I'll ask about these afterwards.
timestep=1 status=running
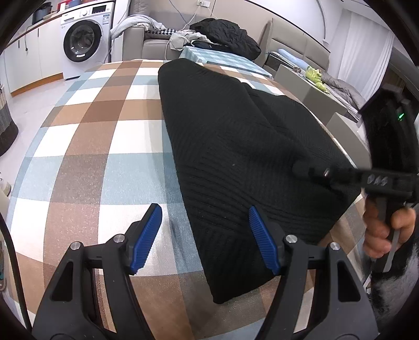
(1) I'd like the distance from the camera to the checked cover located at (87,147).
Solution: about 17.1cm
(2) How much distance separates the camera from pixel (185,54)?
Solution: about 121.8cm
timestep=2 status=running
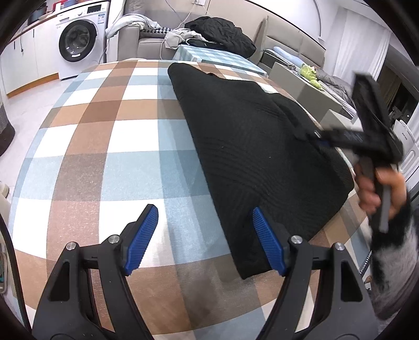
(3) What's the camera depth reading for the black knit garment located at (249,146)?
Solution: about 17.0cm
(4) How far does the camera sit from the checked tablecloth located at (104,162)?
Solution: about 17.1cm
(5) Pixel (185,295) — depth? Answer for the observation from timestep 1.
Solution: about 10.0cm
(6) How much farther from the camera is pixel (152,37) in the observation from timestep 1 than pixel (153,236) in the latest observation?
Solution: 112.0cm
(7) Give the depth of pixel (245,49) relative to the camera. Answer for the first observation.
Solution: about 138.9cm
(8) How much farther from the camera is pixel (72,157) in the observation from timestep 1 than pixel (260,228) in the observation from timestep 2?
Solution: 6.0cm
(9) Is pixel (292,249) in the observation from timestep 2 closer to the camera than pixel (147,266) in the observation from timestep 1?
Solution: yes
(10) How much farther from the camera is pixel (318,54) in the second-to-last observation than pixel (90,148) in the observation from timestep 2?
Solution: 198.0cm
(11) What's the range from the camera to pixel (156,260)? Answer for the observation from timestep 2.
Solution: about 12.2cm
